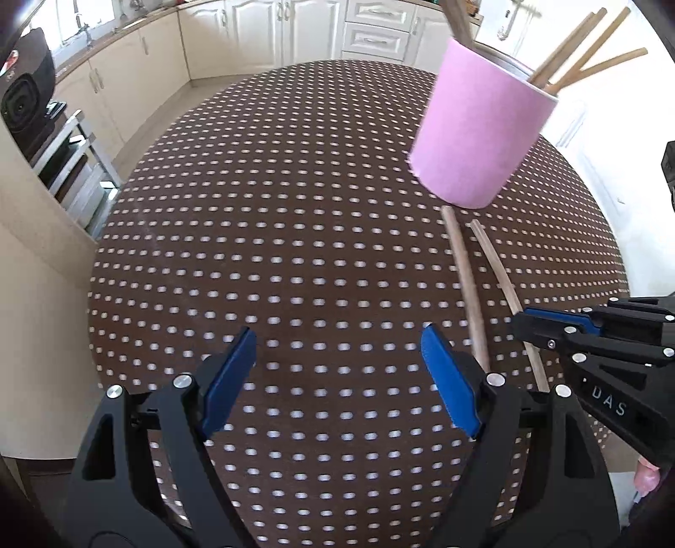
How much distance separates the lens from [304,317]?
144mm

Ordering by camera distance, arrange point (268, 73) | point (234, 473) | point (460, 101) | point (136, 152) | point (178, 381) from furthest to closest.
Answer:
1. point (136, 152)
2. point (268, 73)
3. point (460, 101)
4. point (234, 473)
5. point (178, 381)

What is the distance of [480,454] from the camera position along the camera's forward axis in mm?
43

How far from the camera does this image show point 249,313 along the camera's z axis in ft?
0.465

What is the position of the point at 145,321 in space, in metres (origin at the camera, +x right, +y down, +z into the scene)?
(-0.123, 0.038, 0.130)

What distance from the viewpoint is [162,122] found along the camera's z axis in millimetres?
1260

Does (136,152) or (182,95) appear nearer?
(136,152)

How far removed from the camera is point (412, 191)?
0.193 metres

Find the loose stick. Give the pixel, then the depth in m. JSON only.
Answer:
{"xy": [466, 287], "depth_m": 0.159}

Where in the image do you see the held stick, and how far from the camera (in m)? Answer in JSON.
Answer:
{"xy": [496, 261], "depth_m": 0.169}

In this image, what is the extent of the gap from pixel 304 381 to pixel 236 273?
0.075m

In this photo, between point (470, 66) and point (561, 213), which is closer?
point (470, 66)

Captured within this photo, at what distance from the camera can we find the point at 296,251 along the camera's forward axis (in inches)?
6.36

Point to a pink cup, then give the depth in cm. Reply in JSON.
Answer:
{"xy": [476, 130], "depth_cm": 13.8}

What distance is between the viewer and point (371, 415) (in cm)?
12.2

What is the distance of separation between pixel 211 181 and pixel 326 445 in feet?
0.649

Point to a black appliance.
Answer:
[25, 88]

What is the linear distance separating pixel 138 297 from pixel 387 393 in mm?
167

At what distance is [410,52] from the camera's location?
4.049ft

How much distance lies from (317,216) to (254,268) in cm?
5.5

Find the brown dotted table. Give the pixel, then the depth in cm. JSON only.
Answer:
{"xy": [274, 252], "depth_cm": 16.0}

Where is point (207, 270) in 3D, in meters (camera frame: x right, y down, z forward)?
(-0.083, 0.006, 0.150)

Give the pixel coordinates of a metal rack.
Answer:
(80, 165)
